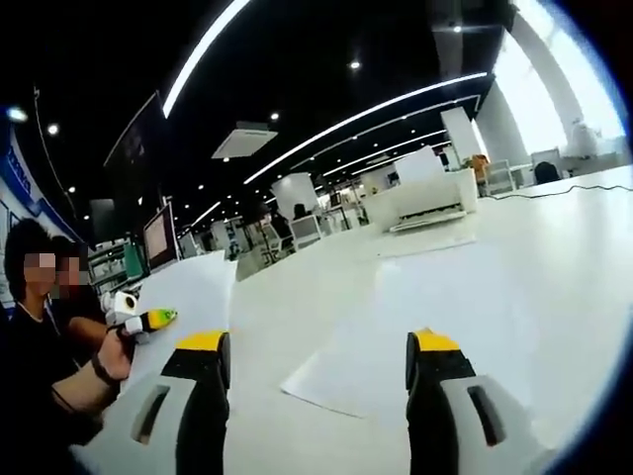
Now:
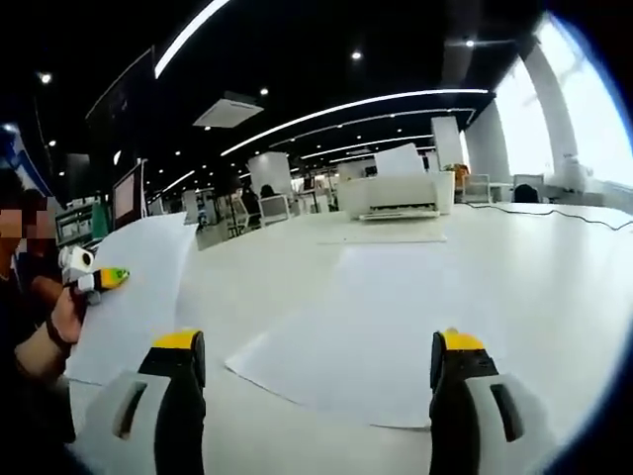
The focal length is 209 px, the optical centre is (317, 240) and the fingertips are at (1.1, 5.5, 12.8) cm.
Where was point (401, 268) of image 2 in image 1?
[435, 277]
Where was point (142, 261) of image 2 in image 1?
[188, 300]
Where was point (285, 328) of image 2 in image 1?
[334, 347]
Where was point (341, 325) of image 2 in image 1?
[385, 338]
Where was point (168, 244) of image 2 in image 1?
[212, 282]
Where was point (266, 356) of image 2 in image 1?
[319, 376]
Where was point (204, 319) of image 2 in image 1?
[256, 348]
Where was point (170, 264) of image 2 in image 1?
[216, 300]
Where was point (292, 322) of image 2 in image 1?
[340, 341]
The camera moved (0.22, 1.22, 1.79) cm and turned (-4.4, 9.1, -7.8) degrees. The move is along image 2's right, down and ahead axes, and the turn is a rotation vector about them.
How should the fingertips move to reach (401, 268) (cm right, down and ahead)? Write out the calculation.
Same point in image 1: (435, 277)
Lens distortion: too large to triangulate
Estimated depth ≈ 29.2 cm
Right of the camera ≈ 12.5 cm
Down from the camera ≈ 4.2 cm
From the fingertips = (right, down, depth) - fingertips = (12.5, 4.2, 29.2) - (1.1, 5.5, 12.8) = (11.4, -1.3, 16.4) cm
Would closing now pinch that exact spot? no
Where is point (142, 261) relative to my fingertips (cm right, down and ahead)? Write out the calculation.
Same point in image 1: (188, 300)
Lens distortion: too large to triangulate
Estimated depth ≈ 21.3 cm
Right of the camera ≈ -24.1 cm
Down from the camera ≈ 2.9 cm
From the fingertips = (right, down, depth) - fingertips = (-24.1, 2.9, 21.3) - (1.1, 5.5, 12.8) = (-25.2, -2.6, 8.5) cm
Would closing now pinch that exact spot? no
